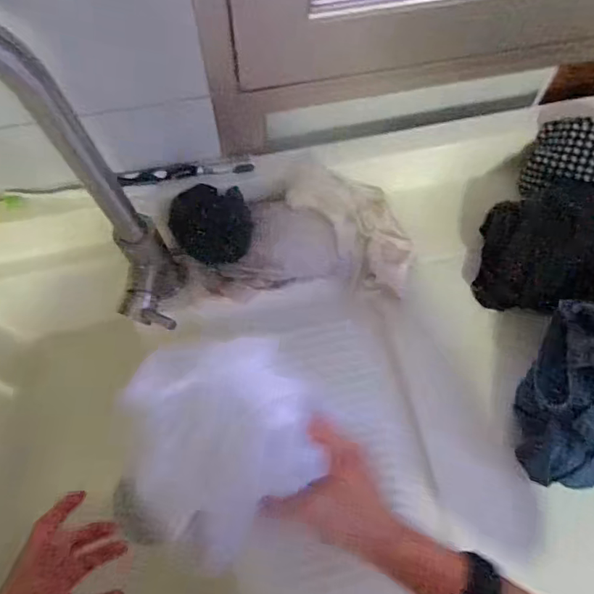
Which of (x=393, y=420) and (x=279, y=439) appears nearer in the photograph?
(x=279, y=439)

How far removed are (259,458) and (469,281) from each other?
37.5 cm

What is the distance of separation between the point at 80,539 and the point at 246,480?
18.9 cm

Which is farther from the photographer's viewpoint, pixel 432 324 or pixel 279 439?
pixel 432 324

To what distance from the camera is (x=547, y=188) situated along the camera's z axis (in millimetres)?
619

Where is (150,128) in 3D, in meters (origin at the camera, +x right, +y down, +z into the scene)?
(-0.180, -0.207, 0.615)

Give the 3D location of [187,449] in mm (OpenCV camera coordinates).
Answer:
(-79, 110, 357)

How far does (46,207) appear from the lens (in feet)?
2.073

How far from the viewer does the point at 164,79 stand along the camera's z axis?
599mm

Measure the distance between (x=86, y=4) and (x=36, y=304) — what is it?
0.394 metres

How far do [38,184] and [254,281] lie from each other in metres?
0.306

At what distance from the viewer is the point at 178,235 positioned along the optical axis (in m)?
0.609

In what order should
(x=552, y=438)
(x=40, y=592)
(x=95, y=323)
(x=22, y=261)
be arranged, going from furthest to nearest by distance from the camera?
1. (x=95, y=323)
2. (x=22, y=261)
3. (x=552, y=438)
4. (x=40, y=592)

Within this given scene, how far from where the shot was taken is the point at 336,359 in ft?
1.922

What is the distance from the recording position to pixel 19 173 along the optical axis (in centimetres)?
61.1

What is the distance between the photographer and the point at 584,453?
46.6 cm

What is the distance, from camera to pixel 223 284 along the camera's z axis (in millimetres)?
603

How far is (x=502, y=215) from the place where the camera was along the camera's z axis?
61.0cm

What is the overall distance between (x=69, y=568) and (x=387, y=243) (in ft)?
1.515

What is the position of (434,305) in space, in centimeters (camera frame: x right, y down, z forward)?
(16.4, 1.1, 59.9)

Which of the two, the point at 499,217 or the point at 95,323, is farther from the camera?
the point at 95,323

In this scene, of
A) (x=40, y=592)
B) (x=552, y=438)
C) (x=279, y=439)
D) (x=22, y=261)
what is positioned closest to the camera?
(x=279, y=439)

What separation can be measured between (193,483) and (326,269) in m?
0.312
